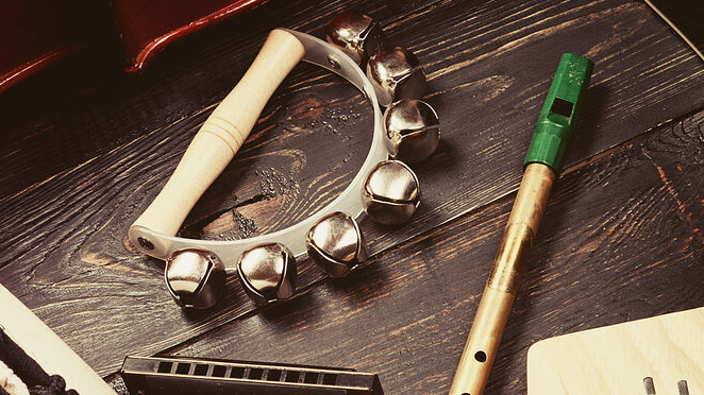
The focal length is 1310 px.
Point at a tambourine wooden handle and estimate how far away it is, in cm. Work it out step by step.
Pixel: (217, 140)
Opposite edges: (136, 251), (294, 35)
Size in pixels = sqrt((294 - 136)^2 + (251 - 35)^2) = 268 px
Physical size ≈ 12.0 cm
Distance = focal length * physical size / size in pixels = 1310 * 12.0 / 268 = 58.7 cm
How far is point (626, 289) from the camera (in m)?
0.569
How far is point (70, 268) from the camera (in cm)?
59.2
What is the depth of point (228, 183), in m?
0.605
